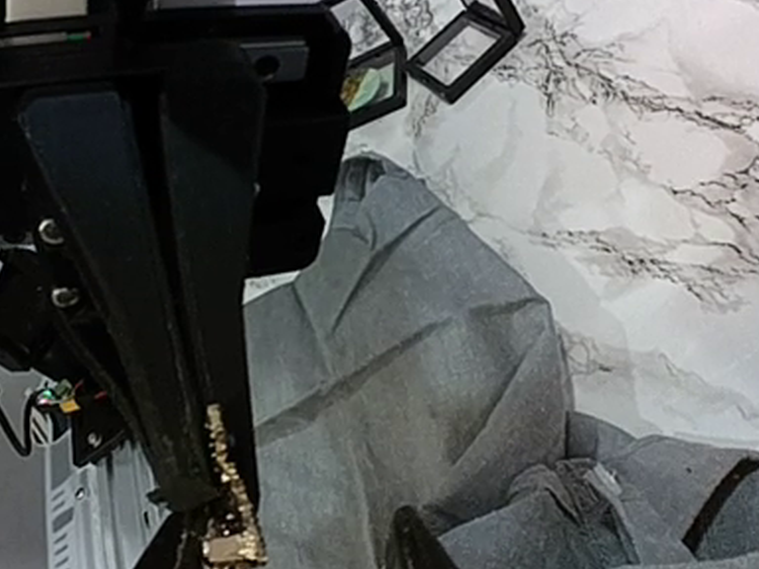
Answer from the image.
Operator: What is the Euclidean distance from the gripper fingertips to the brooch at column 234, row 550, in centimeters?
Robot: 1.7 centimeters
